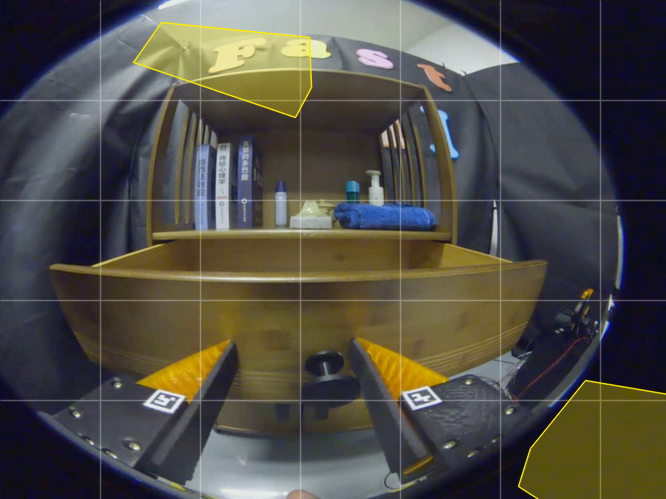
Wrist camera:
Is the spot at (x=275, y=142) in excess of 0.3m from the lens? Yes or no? yes
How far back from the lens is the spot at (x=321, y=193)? 0.676m
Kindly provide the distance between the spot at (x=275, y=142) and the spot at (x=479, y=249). 0.987m
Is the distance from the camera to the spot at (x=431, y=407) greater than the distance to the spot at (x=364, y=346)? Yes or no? no
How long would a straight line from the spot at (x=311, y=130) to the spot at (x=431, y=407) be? 0.780m
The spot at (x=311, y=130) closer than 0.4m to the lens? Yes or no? no
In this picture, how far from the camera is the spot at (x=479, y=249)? 0.910m
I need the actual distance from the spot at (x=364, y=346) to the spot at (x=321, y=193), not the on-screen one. 0.604m
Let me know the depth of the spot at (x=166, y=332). 0.123m
